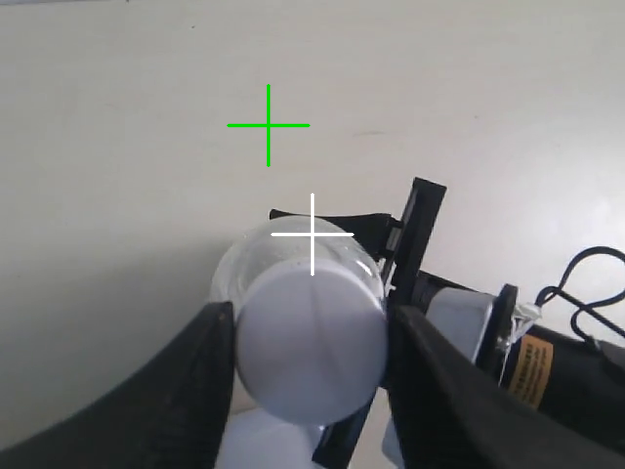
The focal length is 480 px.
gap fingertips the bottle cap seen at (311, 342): 1.8 cm
